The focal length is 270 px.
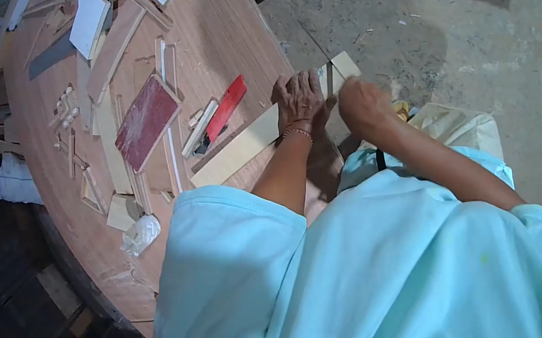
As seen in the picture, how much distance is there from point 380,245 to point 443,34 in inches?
48.22

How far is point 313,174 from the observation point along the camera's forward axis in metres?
0.498

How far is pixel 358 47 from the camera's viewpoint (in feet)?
3.523

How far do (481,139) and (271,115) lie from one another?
45.8 centimetres

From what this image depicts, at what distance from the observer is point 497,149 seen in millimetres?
454

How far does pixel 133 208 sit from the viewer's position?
0.660 metres

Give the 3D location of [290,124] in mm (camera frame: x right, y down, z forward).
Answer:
(33, -76, 458)

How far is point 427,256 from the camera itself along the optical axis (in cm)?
17.3

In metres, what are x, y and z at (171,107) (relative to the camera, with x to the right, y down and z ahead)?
(-0.205, -0.118, 0.506)

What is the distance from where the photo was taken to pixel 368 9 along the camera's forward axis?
1.000 m

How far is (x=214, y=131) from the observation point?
51.2 centimetres

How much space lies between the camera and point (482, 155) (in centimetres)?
35.1

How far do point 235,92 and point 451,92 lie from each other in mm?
1079

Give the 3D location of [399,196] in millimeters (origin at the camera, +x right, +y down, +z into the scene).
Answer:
(115, 26, 225)

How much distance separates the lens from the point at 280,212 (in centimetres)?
26.3

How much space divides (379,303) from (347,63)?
38.2 centimetres

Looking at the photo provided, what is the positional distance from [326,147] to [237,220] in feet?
0.953
